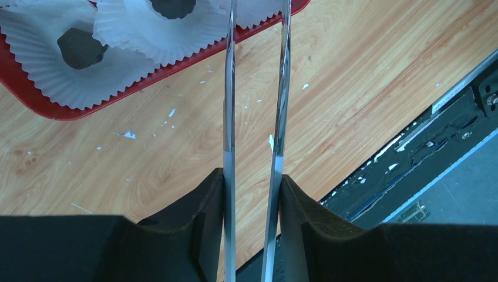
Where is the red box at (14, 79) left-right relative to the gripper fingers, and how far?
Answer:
left 13.2 cm
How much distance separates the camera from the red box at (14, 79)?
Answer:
around 13.9 cm
